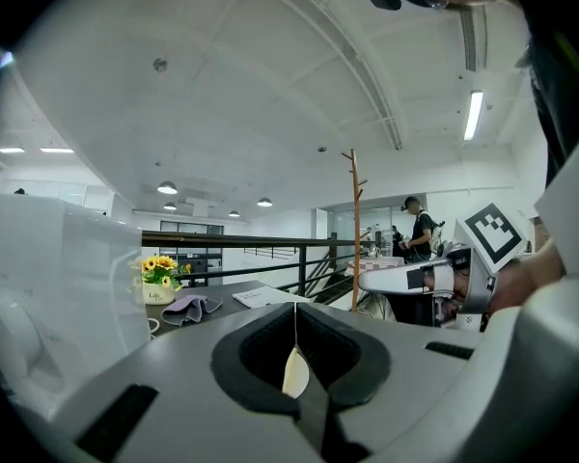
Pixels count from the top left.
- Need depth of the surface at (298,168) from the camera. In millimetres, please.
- Approximately 4669 millimetres
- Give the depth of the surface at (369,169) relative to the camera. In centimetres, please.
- Approximately 355.4 centimetres
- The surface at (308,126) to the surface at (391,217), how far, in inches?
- Approximately 161.4 inches
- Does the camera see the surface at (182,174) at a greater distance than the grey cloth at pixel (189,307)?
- Yes
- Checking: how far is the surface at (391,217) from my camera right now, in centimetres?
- Approximately 458.9 centimetres
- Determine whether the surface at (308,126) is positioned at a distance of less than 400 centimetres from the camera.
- Yes
